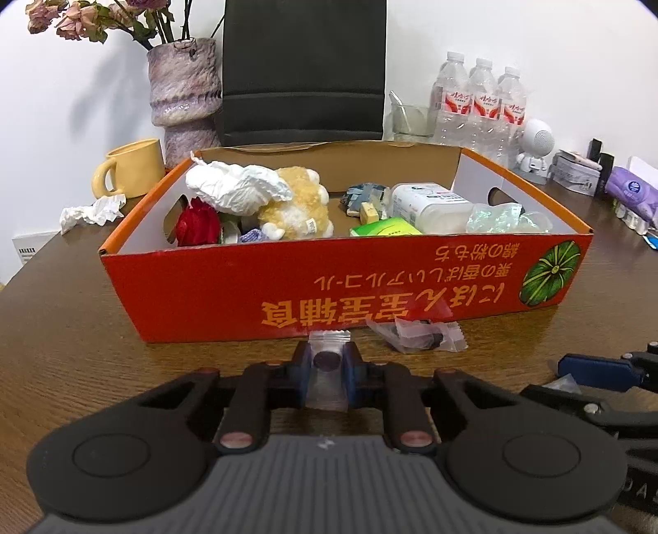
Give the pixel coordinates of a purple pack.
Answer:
(631, 190)

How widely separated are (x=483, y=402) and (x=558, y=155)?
745mm

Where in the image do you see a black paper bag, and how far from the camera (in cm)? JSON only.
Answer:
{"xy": [302, 69], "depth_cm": 39.6}

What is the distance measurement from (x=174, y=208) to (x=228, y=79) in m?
0.30

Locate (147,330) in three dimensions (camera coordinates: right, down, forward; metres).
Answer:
(-0.116, 0.036, 0.171)

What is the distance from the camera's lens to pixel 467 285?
0.18 m

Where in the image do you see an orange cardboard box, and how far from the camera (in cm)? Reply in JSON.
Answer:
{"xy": [329, 283], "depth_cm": 16.2}

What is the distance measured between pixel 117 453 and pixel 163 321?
0.441 feet

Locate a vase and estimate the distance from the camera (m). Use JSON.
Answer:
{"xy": [183, 95], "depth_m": 0.399}

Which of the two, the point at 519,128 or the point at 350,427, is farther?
the point at 519,128

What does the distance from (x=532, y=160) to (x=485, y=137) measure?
4.95 inches

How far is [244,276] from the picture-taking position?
0.15 meters

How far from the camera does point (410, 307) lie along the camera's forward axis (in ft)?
0.60

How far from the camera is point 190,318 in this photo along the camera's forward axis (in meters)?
0.17

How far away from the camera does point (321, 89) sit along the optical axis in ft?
1.36

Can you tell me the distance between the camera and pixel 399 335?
0.17 metres

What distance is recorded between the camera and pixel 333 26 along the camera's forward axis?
1.158ft

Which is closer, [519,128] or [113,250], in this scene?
[113,250]

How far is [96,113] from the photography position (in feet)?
1.63

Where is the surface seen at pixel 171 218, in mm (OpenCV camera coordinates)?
(-133, -48, 234)

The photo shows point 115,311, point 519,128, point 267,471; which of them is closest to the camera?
point 267,471

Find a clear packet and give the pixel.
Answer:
[329,338]

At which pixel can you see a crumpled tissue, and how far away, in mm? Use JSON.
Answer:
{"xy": [93, 209], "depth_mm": 337}
